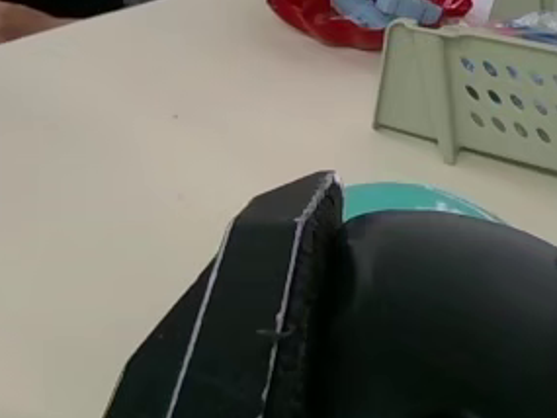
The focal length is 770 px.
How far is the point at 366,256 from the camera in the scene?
8.1 centimetres

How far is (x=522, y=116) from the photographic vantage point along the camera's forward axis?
544 mm

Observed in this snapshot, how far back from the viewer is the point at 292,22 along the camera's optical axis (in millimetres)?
785

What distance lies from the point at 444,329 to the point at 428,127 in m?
0.55

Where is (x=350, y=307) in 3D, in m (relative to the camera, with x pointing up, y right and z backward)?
(-0.010, 0.007, -0.077)

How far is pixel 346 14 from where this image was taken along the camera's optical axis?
75.5cm

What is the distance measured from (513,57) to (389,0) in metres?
0.21

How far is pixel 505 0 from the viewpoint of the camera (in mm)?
726

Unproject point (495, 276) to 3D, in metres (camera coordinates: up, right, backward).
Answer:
(-0.007, 0.022, -0.077)

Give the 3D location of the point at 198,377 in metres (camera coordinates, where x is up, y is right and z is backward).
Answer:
(-0.013, -0.006, -0.063)

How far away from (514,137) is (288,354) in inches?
20.63

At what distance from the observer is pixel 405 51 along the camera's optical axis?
58.1 centimetres

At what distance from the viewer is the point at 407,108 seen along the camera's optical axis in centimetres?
60.9

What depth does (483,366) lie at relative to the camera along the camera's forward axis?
0.223 feet

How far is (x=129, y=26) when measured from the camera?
33.27 inches

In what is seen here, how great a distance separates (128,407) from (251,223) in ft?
0.07
